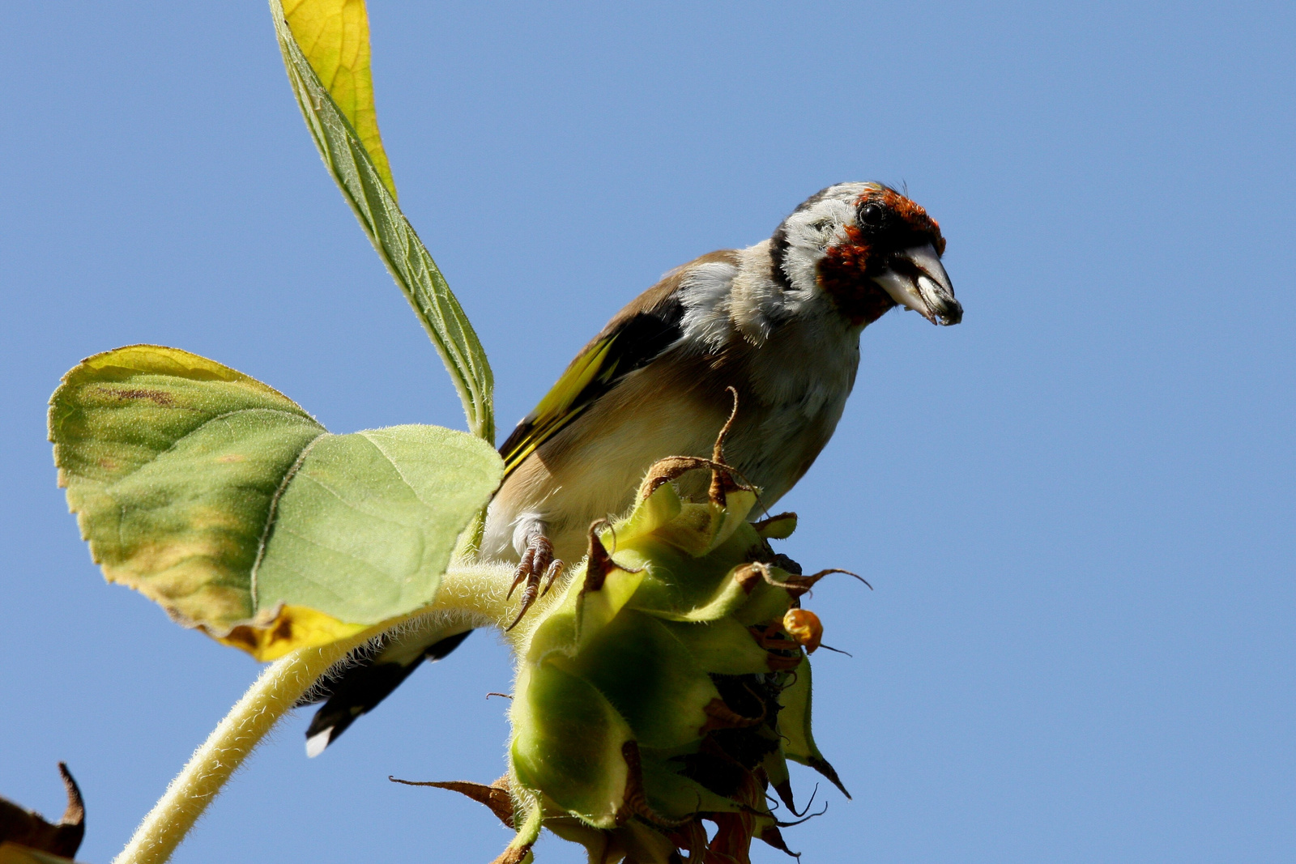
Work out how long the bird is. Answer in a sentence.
I make the bird about 118 millimetres.
